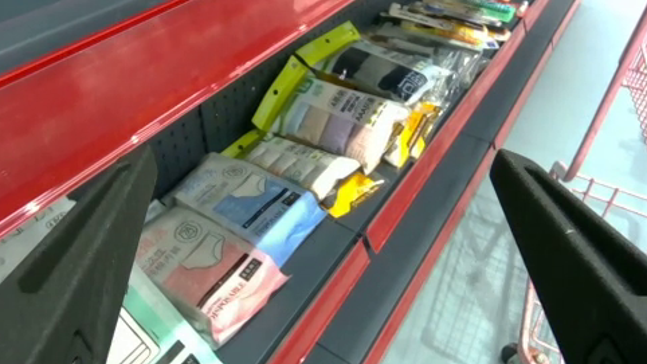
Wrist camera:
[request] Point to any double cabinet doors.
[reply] No double cabinet doors in view.
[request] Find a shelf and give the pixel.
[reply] column 133, row 54
